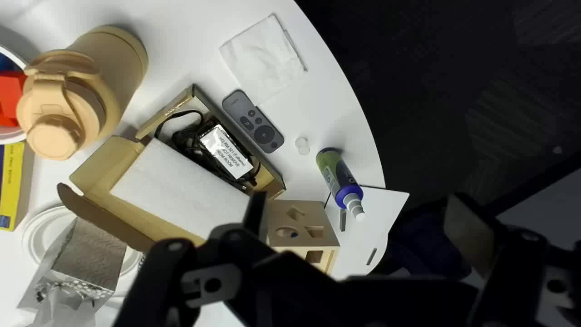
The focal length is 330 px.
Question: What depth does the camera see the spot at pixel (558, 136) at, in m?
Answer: 1.88 m

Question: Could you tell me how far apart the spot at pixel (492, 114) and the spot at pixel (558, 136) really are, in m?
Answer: 0.51 m

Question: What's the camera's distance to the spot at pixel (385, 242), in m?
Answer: 0.88 m

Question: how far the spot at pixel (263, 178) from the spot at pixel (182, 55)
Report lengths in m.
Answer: 0.28 m

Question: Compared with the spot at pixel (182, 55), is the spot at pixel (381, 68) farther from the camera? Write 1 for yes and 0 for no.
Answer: 1

